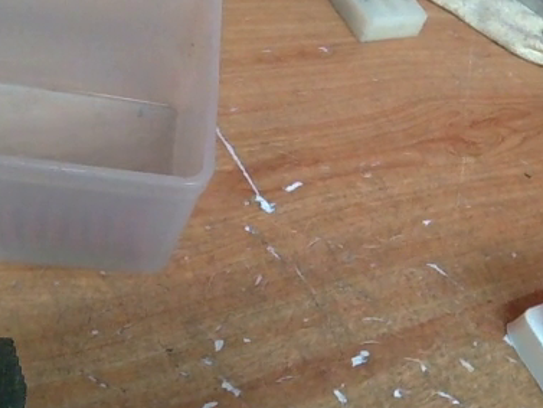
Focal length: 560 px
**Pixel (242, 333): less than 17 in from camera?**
Yes.

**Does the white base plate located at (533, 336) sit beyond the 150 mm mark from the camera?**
Yes.

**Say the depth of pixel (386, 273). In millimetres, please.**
252 mm.

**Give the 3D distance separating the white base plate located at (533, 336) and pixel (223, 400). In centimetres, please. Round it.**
13 cm.

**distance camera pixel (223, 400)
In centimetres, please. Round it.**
20 cm.

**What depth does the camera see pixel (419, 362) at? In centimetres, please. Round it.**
23 cm.

